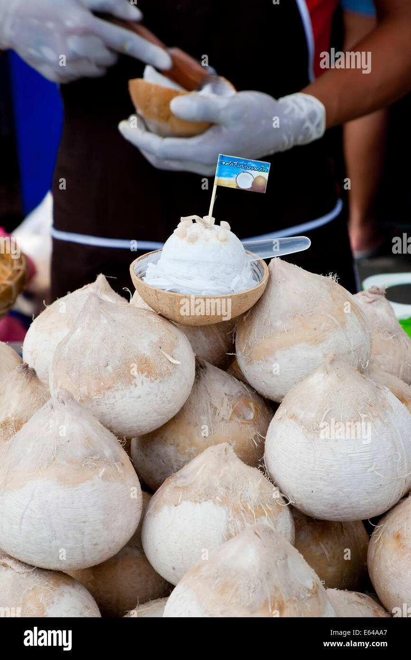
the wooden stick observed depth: 74.7 cm
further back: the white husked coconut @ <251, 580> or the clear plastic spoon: The clear plastic spoon
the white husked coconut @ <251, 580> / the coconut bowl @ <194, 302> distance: 22.1 cm
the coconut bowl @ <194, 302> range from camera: 73.1 cm
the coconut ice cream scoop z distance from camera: 72.9 cm
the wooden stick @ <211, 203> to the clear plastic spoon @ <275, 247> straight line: 8.5 cm
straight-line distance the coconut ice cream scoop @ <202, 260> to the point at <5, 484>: 22.0 cm
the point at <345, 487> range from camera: 69.0 cm
